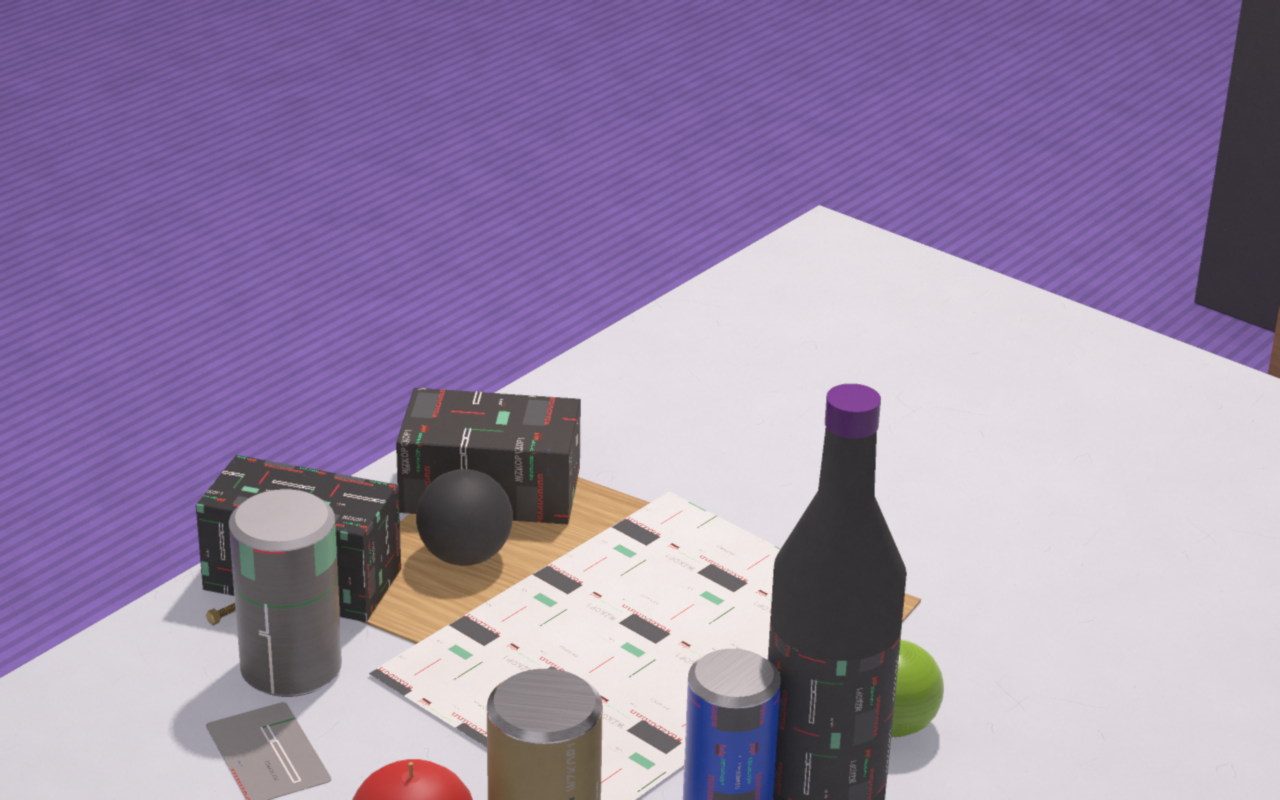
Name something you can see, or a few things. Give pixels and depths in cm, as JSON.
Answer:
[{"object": "ball", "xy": [464, 517], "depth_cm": 168.8}, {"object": "bolt", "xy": [219, 614], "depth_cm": 166.7}]

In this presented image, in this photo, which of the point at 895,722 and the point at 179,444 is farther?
the point at 179,444

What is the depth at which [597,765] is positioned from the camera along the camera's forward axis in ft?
4.67

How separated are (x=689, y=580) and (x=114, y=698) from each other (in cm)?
39.6

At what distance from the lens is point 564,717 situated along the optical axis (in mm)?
1401

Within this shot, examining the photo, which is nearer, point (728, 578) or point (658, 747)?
point (658, 747)

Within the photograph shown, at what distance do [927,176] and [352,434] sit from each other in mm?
1132

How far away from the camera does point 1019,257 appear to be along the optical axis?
3662 millimetres

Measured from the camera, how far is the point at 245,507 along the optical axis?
5.160 ft

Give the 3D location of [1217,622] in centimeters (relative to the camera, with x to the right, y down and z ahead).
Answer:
(39.3, 15.2, 169.8)

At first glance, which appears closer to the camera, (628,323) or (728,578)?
(728,578)

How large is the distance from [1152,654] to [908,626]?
16.3 centimetres

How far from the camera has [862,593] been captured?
1387 mm

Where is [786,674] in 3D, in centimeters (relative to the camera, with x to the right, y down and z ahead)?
(8.4, 15.7, 142.7)

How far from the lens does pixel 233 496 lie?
5.476 ft

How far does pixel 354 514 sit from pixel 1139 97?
276.4 cm

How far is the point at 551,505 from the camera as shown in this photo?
69.58 inches

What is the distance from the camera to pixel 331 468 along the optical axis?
3139 mm
